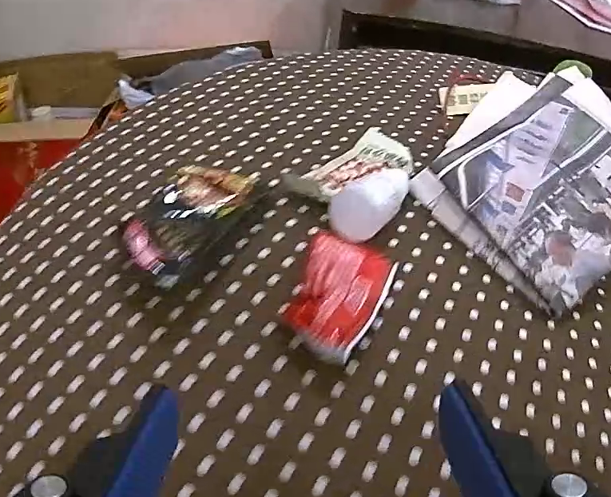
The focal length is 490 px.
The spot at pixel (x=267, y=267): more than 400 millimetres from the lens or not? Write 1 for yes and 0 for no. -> 0
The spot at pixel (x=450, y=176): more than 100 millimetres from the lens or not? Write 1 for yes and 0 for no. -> 1
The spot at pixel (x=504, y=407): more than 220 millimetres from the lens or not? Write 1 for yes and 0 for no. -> 0
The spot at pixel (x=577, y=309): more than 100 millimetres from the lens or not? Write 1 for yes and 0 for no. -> 1
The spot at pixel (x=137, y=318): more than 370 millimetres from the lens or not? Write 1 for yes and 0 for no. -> 0
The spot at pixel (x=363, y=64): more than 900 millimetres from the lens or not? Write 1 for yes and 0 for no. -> 0
